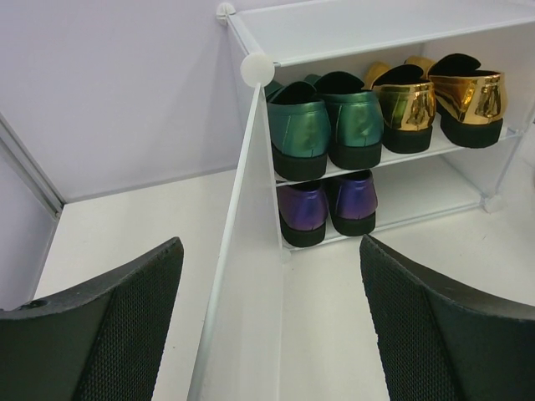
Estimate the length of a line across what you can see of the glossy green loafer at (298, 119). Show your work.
Real size ≈ 14.4 cm
Edges: (294, 82), (305, 180)
Size in pixels = √((305 − 294)² + (180 − 82)²) = 99 px
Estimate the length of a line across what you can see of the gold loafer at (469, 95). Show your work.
Real size ≈ 15.4 cm
Edges: (448, 55), (495, 142)
Size in pixels = √((495 − 448)² + (142 − 55)²) = 99 px
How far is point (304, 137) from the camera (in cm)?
42.4
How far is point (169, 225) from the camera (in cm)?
63.3
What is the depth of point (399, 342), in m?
0.103
